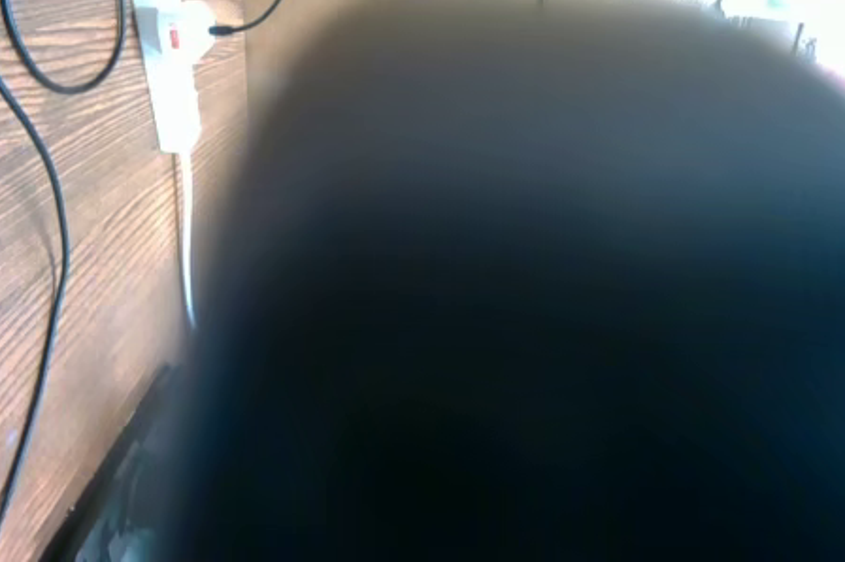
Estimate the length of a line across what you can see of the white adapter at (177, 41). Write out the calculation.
Physical size ≈ 6.5 cm
Opposite edges: (142, 48), (211, 35)
Size in pixels = sqrt((211 - 142)^2 + (48 - 35)^2) = 70 px
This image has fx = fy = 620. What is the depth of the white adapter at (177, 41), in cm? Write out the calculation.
Depth = focal length * physical size / size in pixels = 620 * 6.5 / 70 = 57.6 cm
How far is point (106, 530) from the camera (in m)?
0.491
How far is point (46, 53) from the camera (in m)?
0.431
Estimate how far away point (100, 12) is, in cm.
50.1
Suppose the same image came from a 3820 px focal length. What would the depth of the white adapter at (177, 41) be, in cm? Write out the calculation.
Depth = focal length * physical size / size in pixels = 3820 * 6.5 / 70 = 354.7 cm
